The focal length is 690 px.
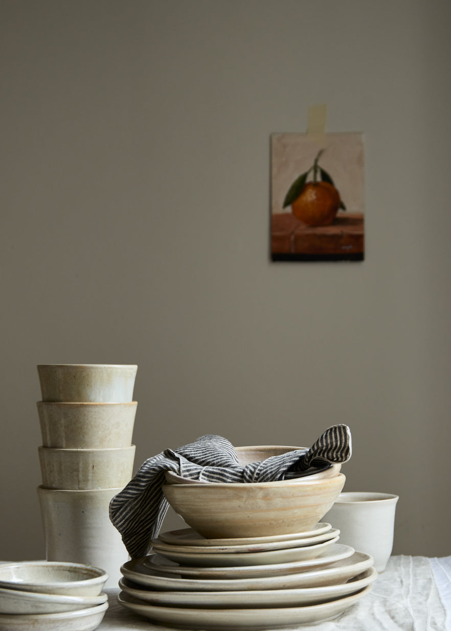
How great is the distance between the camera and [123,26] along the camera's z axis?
2028mm

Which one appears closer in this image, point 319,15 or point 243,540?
point 243,540

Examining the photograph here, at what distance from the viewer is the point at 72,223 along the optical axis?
2.02 m

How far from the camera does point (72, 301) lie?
6.61 ft

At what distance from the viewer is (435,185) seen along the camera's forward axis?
6.33 feet

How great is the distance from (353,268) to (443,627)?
4.44 feet

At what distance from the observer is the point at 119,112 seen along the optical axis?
2023 millimetres

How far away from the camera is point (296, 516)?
693mm

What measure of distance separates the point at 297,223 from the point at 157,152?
1.50ft

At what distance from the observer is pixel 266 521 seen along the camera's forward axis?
0.69 m

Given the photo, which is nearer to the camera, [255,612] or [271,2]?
[255,612]

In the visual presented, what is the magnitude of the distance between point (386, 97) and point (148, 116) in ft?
2.24

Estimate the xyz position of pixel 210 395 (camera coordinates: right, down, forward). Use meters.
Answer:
(-0.04, 0.23, 1.96)

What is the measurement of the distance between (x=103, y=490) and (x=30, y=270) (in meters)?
1.24

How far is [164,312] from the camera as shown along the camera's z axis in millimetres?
1982

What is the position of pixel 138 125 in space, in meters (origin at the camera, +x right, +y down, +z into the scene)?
(-0.25, -0.55, 2.01)

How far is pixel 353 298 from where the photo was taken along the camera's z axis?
193 centimetres

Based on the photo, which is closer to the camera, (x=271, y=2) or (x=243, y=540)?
(x=243, y=540)

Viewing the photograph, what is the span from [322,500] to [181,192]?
1416mm

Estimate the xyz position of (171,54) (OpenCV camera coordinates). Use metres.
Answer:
(-0.16, -0.76, 2.01)

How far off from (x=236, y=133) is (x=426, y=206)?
0.57 m
